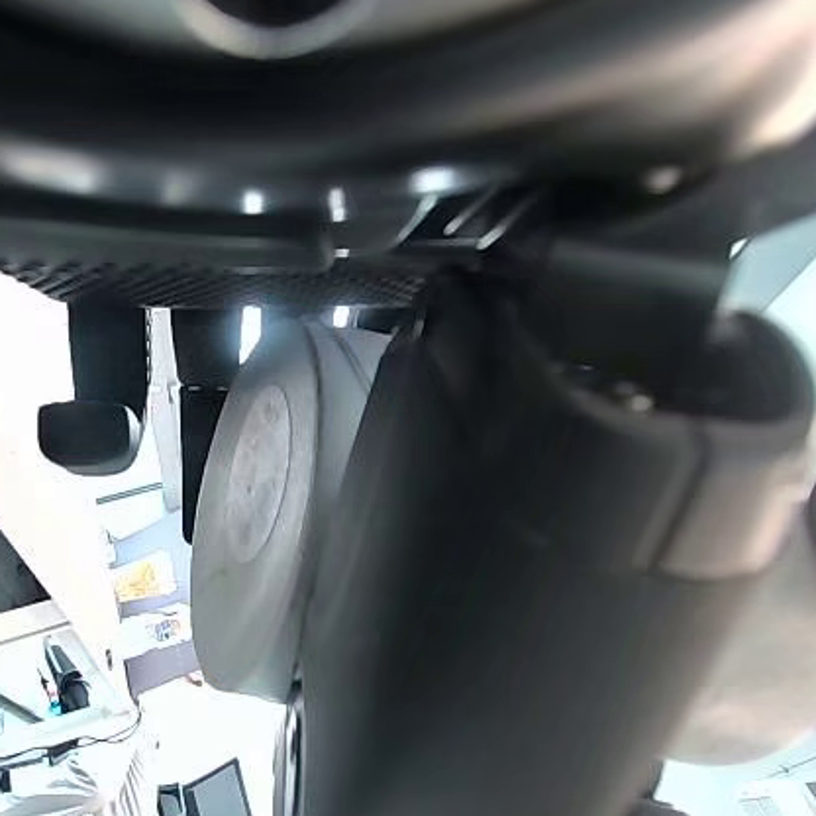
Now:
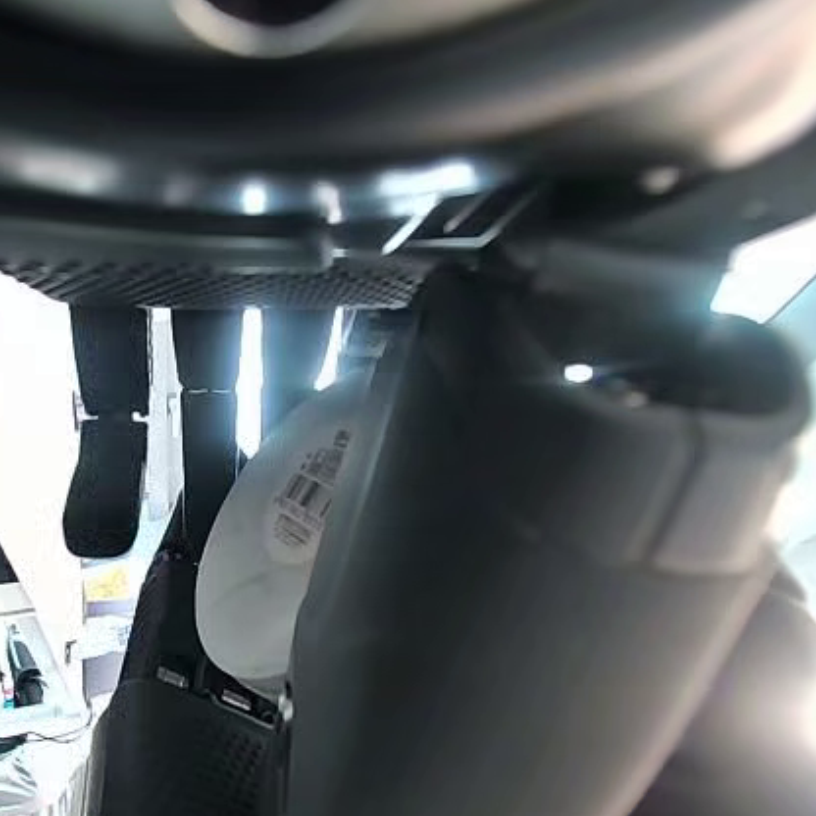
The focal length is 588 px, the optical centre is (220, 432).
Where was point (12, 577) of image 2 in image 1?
[44, 595]
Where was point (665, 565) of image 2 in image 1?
moved
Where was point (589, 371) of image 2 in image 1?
moved
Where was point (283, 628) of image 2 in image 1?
hidden
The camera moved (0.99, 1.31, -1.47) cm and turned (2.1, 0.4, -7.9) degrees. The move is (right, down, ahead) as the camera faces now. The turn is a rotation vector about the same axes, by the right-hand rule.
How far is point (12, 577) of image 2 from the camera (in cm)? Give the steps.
Same point in image 1: (44, 595)
Lens distortion: small
With the camera's turn undone = (44, 595) rotated by (-2.1, -0.4, 7.9) degrees = (15, 592)
Shift in y = 592 − 577 = 15 px
Pixels from centre = 592 − 432 = 160 px
Depth = (focal length × move down − pixels from centre × move ahead) / shift = (588 × 1.31 − 160 × (-1.47)) / 15 = (770.28 − (-235.2)) / 15 = 1005.48 / 15 = 67.0 cm
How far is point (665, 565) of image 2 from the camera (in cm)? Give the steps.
Same point in image 1: it moved, so can't triangulate
Depth ≈ 4.8 cm
